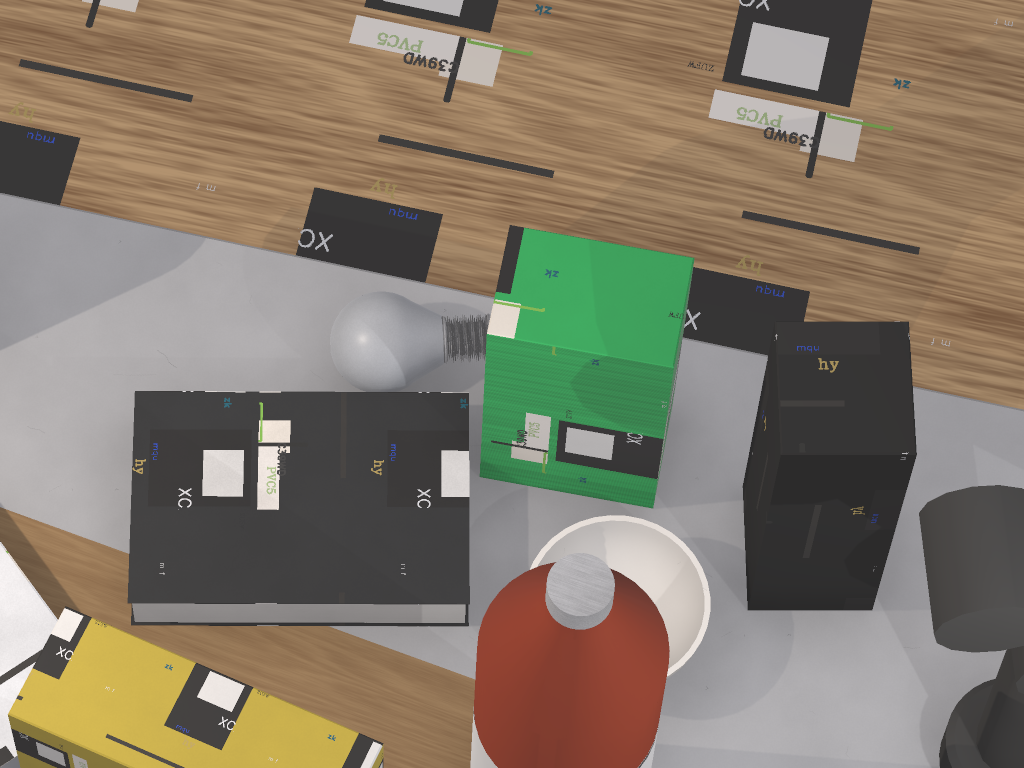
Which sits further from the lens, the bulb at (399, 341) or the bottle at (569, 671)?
The bulb is farther.
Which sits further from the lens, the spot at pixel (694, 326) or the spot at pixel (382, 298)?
The spot at pixel (694, 326) is farther.
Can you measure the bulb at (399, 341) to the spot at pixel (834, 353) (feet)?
~0.9 feet
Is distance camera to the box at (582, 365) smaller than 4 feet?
No.
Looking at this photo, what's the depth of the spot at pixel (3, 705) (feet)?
Looks like 6.7 feet.
